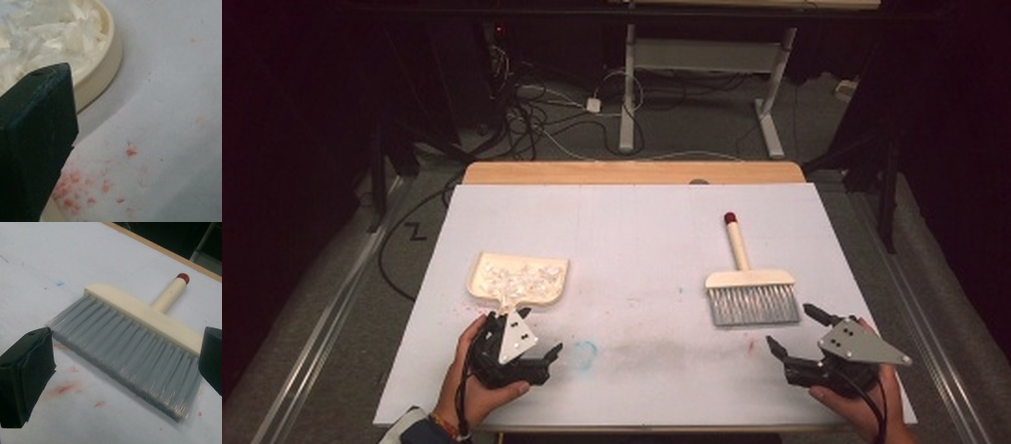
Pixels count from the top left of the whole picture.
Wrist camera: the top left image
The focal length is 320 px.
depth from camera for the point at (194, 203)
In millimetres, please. 122 mm.
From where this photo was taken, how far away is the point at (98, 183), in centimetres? 14 cm.
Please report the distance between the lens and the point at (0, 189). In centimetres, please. 8 cm.
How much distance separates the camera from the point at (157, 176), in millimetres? 134 mm.
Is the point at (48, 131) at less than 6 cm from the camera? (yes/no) No.
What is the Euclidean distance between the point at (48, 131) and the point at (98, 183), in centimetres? 6 cm.
